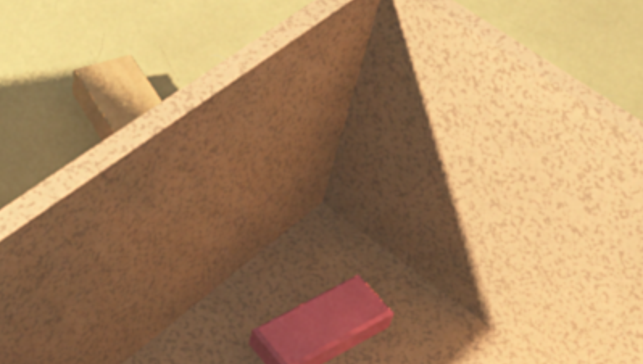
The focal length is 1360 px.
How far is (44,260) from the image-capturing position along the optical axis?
383 mm

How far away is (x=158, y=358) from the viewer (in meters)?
0.481

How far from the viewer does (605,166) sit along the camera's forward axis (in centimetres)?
44.3

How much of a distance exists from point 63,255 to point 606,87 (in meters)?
0.320

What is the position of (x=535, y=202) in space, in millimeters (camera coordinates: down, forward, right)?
(7, 471, 73)

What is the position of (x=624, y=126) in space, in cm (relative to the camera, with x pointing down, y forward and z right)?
(-1.7, 43.2, 9.4)

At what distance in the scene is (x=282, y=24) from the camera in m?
0.434

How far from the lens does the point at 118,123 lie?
1.764 feet

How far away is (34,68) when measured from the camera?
1.870 ft

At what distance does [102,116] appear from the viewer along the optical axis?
0.541m

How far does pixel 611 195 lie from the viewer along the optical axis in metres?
0.448
